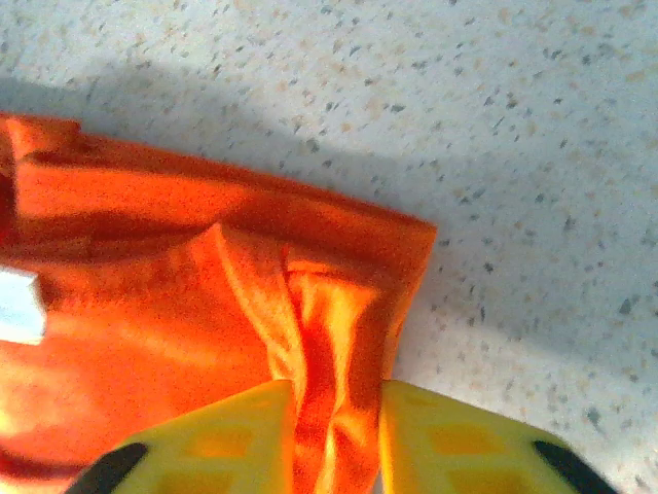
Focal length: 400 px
Where does the small white label at (22, 304) sit laterally compared with the fingertips? -> 7.6cm to the left
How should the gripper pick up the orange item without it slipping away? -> Pinch a raised fold gently but firmly, then lift slowly.
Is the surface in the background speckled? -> Yes, it's speckled.
Given the gripper's current pointing direction, how far ahead of the fingertips is the small white label at (22, 304)? -> about 1.3cm
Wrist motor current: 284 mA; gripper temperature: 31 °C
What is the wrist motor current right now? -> 284 mA
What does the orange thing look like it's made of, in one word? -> Fabric
